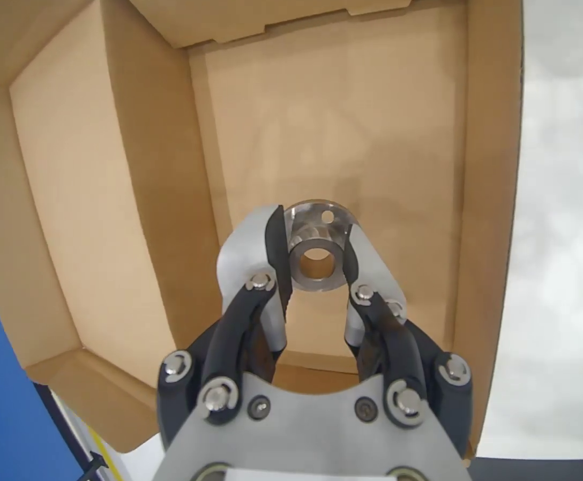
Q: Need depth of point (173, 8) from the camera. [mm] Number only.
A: 163
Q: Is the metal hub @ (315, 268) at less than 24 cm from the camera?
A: yes
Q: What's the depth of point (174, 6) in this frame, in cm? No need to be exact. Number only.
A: 16
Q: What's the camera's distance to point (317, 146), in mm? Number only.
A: 190
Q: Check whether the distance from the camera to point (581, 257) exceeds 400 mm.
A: no
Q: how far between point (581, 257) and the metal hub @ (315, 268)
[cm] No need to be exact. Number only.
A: 20
